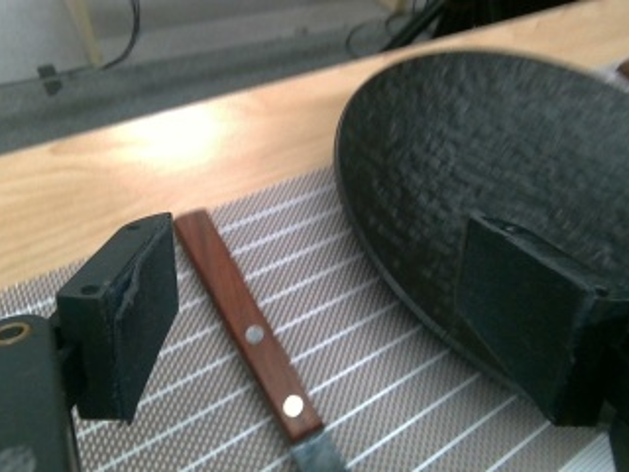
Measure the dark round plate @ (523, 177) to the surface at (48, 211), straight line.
238mm.
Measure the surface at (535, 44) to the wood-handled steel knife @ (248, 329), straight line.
360mm.
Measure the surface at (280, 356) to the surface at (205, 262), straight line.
47mm.
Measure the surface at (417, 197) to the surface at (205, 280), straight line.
102mm.
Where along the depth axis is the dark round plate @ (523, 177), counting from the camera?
225mm.
